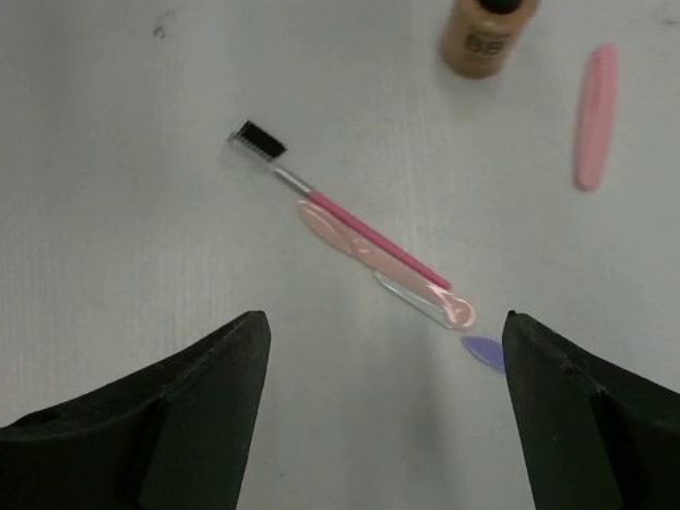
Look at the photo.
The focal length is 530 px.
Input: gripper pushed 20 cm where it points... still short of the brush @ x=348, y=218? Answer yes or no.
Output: No
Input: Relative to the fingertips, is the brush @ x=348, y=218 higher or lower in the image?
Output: Higher
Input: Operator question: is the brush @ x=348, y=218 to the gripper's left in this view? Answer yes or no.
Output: Yes
